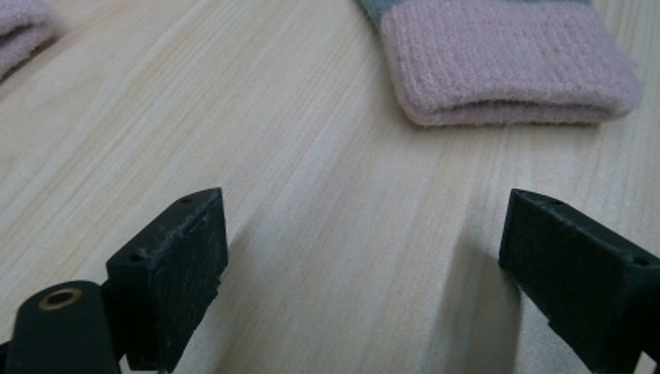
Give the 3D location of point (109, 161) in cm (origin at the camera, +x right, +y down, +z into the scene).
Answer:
(-7.6, -0.9, 12.2)

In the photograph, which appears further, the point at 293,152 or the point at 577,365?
the point at 293,152

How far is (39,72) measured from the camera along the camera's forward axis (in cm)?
14.0

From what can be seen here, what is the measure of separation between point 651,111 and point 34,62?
0.795 feet

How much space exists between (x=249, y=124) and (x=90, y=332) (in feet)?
0.29

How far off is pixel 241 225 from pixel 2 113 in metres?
0.10

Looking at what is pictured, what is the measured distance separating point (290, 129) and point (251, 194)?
0.093 feet

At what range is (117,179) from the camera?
0.12m

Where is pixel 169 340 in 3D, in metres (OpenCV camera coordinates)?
(-0.030, 0.028, 0.065)

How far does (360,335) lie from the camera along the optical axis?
0.316ft

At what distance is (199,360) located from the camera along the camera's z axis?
94mm

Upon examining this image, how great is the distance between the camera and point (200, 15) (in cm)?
15.6

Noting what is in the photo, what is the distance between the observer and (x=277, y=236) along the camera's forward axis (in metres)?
0.11

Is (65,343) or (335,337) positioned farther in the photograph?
(335,337)

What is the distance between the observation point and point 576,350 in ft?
0.23

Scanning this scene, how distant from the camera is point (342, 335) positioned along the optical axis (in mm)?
96

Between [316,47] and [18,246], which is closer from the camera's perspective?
[18,246]
